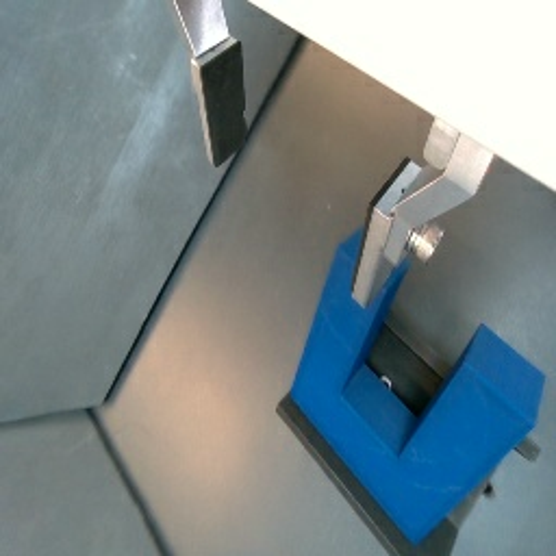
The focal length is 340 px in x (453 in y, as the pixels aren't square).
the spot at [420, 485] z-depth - 180 mm.
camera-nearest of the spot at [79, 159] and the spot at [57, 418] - The spot at [79, 159].
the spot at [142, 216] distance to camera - 306 mm.
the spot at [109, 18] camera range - 272 mm.
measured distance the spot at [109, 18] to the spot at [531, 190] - 329 mm.
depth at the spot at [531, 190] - 226 mm.
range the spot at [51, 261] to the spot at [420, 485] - 313 mm.
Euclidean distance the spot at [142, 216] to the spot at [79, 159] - 61 mm.
